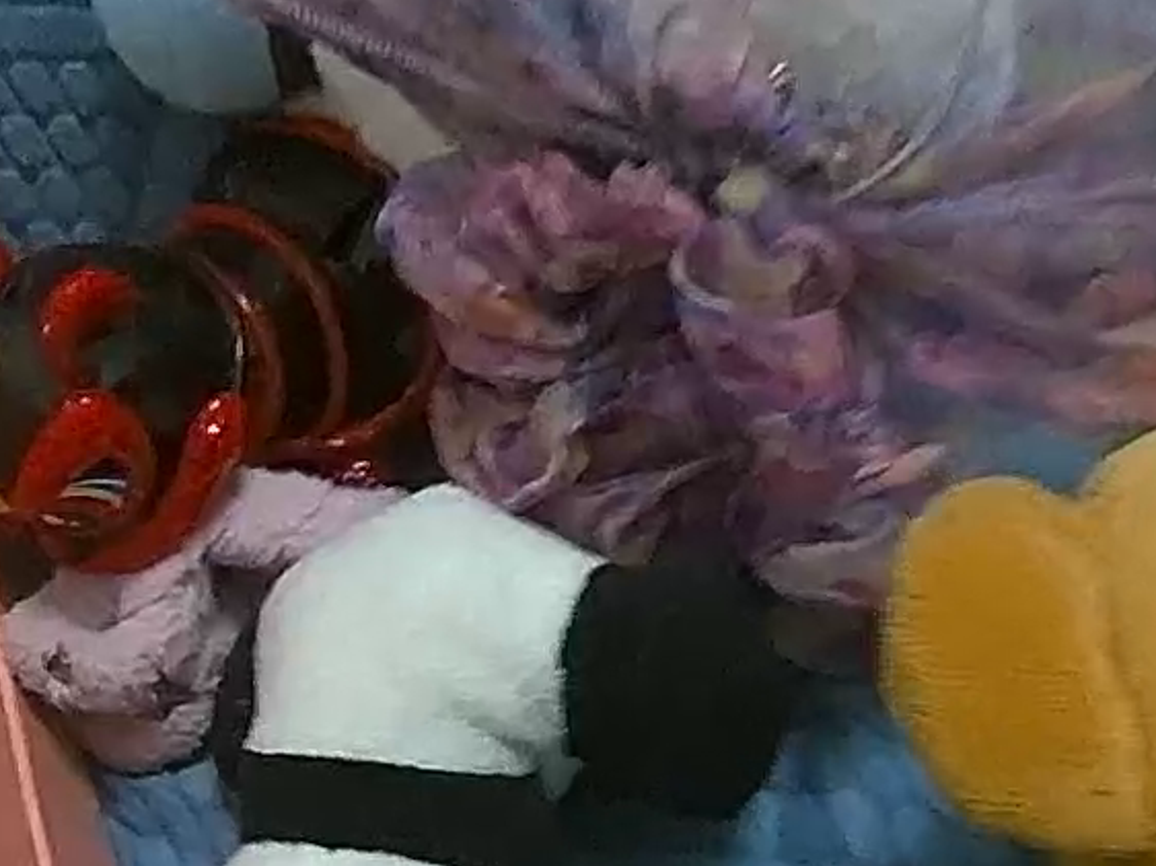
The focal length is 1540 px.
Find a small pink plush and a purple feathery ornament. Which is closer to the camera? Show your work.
Small pink plush: at (126, 653), depth: about 26.5 cm
Purple feathery ornament: at (653, 254), depth: about 22.2 cm
Depths: 22.2 < 26.5
Closer: purple feathery ornament
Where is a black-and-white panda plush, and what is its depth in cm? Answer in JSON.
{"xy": [447, 663], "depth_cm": 22.6}
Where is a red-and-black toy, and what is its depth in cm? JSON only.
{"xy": [93, 383], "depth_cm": 24.9}
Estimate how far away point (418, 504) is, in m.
0.242
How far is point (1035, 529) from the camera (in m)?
0.162
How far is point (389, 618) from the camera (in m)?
0.228
